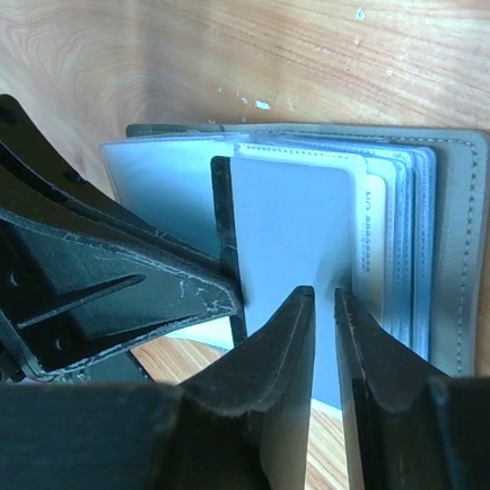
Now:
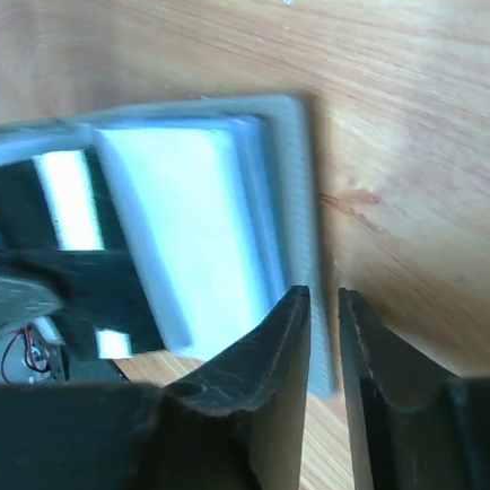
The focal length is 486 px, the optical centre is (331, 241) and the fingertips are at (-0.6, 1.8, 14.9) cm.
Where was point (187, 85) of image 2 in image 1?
[242, 89]
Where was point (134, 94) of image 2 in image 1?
[183, 95]
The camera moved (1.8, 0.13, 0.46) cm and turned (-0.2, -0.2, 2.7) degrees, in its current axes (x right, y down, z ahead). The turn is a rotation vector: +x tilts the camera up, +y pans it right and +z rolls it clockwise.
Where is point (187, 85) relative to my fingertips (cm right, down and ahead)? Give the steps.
In image 1: (242, 89)
Lens distortion: small
Corrected for the turn = (242, 89) rotated by (0.2, 0.2, -2.7) degrees = (237, 92)
Parallax in x = 237 - 187 = 50 px
Pixels from centre = 237 - 331 = -94 px
Depth = (focal length * move right - pixels from centre * move ahead) / parallax = (486 * 1.8 - (-94) * 0.46) / 50 = (874.8 - (-43.24)) / 50 = 918.04 / 50 = 18.4 cm
Right of the camera = (x - centre x) * depth / focal length = (187 - 331) * 18.4 / 486 = -5.5 cm
Down from the camera = (y - centre y) * depth / focal length = (85 - 241) * 18.4 / 486 = -5.9 cm
Offset = (right, down, depth) - fingertips = (-5.5, -5.9, 18.4) - (-0.6, 1.8, 14.9) = (-4.9, -7.7, 3.5) cm
Between the fingers? no
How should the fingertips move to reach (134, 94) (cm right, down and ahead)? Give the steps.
In image 1: (183, 95)
Lens distortion: small
Corrected for the turn = (183, 95) rotated by (0.2, 0.2, -2.7) degrees = (178, 100)
Parallax in x = 178 - 134 = 44 px
Pixels from centre = 178 - 331 = -153 px
Depth = (focal length * move right - pixels from centre * move ahead) / parallax = (486 * 1.8 - (-153) * 0.46) / 44 = (874.8 - (-70.38)) / 44 = 945.18 / 44 = 21.5 cm
Right of the camera = (x - centre x) * depth / focal length = (134 - 331) * 21.5 / 486 = -8.7 cm
Down from the camera = (y - centre y) * depth / focal length = (94 - 241) * 21.5 / 486 = -6.5 cm
Offset = (right, down, depth) - fingertips = (-8.7, -6.5, 21.5) - (-0.6, 1.8, 14.9) = (-8.1, -8.3, 6.6) cm
Between the fingers? no
